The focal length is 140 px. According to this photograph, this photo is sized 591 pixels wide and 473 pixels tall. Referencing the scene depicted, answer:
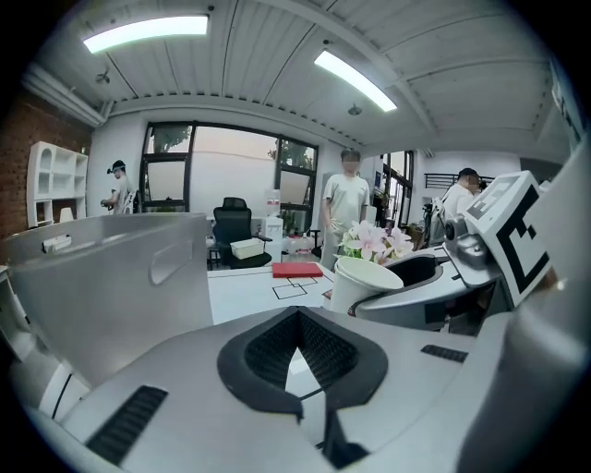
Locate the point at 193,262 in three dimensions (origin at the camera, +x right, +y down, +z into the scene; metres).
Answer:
(-0.137, 0.032, 0.163)

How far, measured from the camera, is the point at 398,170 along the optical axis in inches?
176.56

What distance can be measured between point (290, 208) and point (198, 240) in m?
3.049

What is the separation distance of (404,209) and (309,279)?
6546 mm

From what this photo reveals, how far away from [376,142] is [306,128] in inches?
73.26

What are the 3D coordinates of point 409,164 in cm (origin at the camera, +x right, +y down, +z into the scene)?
(501.5, -326.5, 469.5)

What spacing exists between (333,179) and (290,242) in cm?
153.2

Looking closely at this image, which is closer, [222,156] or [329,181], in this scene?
[329,181]

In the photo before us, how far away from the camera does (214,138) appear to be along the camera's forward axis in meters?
2.023

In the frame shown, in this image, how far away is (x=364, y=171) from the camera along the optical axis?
3500 mm

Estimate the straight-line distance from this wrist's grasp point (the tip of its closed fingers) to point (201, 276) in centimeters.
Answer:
17.5

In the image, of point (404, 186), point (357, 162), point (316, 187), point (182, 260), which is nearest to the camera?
point (182, 260)

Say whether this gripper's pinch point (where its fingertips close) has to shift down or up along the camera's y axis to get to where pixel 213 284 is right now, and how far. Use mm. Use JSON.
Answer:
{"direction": "down", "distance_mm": 97}

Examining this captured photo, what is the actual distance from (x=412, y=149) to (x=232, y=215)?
376.9cm

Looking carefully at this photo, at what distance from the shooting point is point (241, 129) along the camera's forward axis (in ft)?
7.126

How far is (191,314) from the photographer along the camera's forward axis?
6.03 inches

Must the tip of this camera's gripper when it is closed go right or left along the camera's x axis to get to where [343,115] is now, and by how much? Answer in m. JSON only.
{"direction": "right", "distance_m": 0.900}

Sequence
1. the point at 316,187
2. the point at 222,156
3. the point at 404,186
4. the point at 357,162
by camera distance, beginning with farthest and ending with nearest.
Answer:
1. the point at 404,186
2. the point at 316,187
3. the point at 222,156
4. the point at 357,162

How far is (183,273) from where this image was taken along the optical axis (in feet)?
0.449

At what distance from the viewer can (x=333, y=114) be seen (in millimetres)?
2042

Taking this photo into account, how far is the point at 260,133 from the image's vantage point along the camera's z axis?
2.349 meters

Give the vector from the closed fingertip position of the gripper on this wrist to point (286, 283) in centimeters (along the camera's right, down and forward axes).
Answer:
(-3.8, 10.2, 37.0)

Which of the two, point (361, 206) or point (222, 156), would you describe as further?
point (222, 156)

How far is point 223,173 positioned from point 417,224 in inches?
281.84

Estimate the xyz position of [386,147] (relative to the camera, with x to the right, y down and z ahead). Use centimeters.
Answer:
(217.8, -219.6, 263.5)

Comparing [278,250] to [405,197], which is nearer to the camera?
[278,250]

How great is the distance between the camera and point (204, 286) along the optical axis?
203 millimetres
